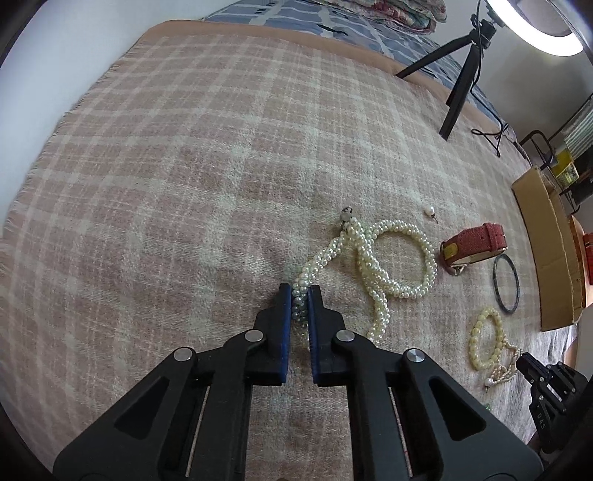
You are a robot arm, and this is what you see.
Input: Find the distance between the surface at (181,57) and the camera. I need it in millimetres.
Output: Somewhere near 195 mm.
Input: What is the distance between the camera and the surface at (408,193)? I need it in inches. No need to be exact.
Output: Its depth is about 7 in.
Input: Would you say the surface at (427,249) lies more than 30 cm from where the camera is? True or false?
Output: false
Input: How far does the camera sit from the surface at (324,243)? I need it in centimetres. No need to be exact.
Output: Its depth is about 14 cm.
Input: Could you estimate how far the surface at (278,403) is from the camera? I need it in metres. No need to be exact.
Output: 0.10 m or so.
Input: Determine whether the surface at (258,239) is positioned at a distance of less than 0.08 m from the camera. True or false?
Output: false
